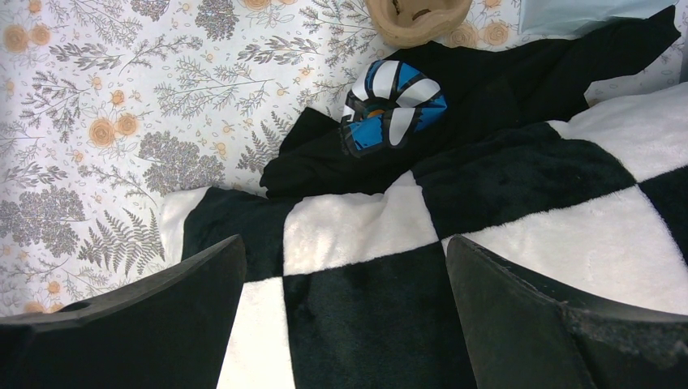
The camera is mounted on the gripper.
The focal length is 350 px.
By my estimate, the spot at (x=128, y=84) is 47.9 centimetres from the camera.
The camera depth at the spot at (x=621, y=59) is 37.4 centimetres.
The depth of the spot at (x=457, y=361) is 25.7 centimetres.
The spot at (x=590, y=319) appears at a camera distance of 6.1 centimetres.
